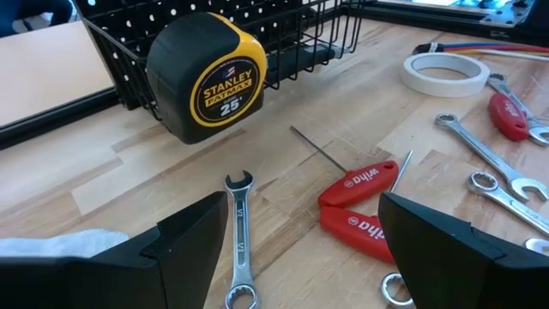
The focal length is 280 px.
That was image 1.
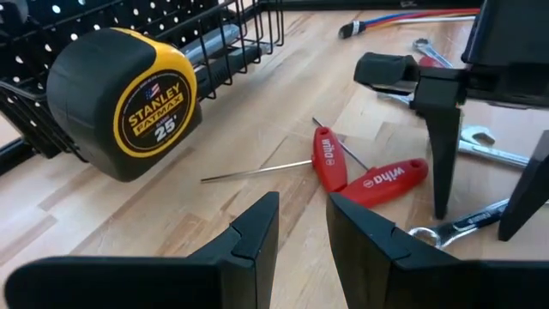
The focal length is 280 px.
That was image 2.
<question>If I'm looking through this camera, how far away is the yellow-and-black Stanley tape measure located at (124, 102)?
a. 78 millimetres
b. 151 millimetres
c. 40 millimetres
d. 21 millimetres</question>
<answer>b</answer>
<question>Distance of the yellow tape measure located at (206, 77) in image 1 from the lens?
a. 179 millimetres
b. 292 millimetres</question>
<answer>a</answer>
